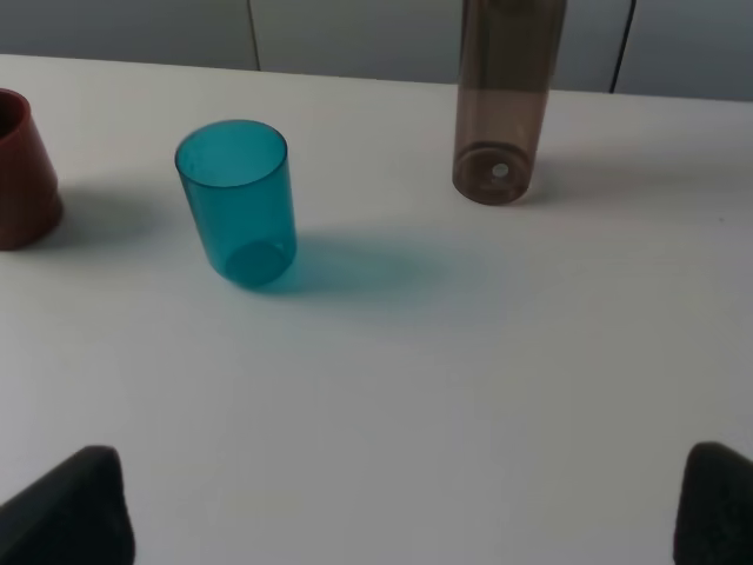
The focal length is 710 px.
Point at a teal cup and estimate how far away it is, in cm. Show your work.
Location: (238, 200)
Edges: (220, 121), (272, 283)
Size in pixels = √((272 - 220)² + (283 - 121)²) = 170 px
Real size ≈ 11.4 cm
Distance from the camera = focal length · real size / size in pixels = 710 · 11.4 / 170 = 47.6 cm
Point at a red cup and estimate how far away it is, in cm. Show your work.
Location: (24, 171)
Edges: (31, 114), (31, 243)
Size in pixels = 243 - 114 = 129 px
Real size ≈ 9.2 cm
Distance from the camera = focal length · real size / size in pixels = 710 · 9.2 / 129 = 50.6 cm
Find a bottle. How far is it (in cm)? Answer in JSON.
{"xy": [505, 95], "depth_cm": 49.6}
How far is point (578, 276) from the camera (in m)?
0.51
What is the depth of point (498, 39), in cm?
46.4
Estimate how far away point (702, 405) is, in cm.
44.0
